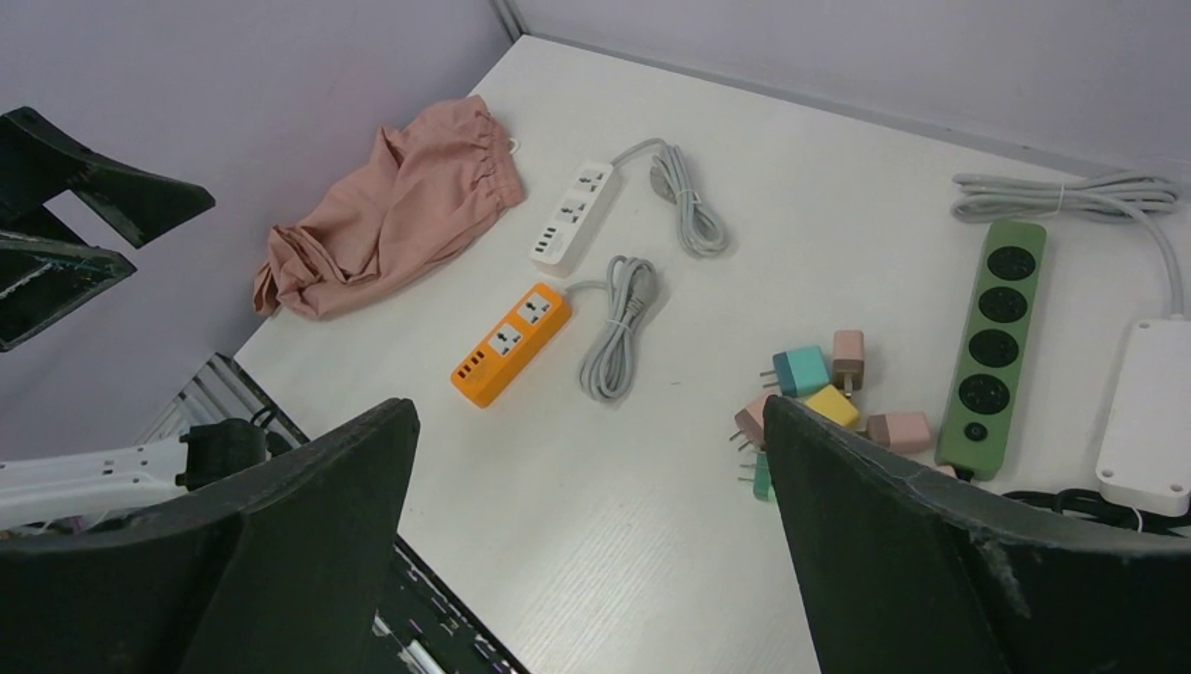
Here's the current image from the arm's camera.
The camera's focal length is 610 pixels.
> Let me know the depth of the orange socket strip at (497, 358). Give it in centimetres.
69
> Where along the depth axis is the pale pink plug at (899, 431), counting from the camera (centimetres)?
51
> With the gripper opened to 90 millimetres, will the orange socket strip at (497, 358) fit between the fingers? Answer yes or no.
yes
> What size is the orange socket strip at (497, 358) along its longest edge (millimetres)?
157
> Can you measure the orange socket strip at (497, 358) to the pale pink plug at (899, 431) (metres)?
0.41
